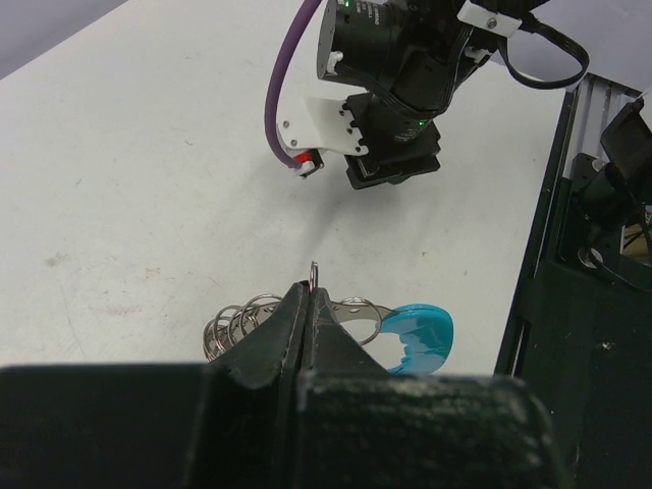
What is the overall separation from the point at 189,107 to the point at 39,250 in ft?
0.845

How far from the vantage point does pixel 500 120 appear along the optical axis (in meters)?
0.587

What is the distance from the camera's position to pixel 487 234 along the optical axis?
47.6cm

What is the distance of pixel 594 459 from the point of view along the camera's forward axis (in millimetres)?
355

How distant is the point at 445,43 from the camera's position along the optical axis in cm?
27.6

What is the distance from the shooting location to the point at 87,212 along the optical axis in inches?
17.16

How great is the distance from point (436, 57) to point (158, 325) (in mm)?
331

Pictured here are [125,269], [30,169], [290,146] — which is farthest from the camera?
[30,169]

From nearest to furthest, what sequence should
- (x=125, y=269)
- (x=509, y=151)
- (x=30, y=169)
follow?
(x=125, y=269)
(x=30, y=169)
(x=509, y=151)

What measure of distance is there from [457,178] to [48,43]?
617 millimetres

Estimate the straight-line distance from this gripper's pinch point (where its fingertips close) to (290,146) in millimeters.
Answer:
223

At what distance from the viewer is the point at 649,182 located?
15.80 inches

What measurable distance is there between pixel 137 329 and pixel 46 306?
0.091 metres

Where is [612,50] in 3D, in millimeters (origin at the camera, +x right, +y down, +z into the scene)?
(457, -314, 626)

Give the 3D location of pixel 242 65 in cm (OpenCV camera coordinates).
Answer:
(-12.0, -27.3, 59.3)

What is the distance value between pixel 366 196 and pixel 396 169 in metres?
0.099

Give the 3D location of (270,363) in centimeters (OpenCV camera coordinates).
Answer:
(-1.0, 2.2, 7.9)

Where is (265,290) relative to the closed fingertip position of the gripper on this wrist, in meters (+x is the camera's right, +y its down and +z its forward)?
(-0.055, 0.025, 0.260)

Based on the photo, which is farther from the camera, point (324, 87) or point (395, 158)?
point (324, 87)

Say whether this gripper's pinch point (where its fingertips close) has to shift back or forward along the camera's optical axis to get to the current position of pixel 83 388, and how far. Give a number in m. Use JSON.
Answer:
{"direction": "back", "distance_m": 0.117}

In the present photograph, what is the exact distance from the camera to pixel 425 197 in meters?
0.495

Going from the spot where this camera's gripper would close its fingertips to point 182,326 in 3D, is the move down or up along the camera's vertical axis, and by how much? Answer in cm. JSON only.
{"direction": "down", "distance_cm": 5.7}

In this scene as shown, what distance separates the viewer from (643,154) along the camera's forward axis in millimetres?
391

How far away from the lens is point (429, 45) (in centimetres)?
27.9

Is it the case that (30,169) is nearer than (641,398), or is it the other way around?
(641,398)

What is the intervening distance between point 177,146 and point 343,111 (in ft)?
0.791

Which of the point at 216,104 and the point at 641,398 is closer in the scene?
the point at 641,398
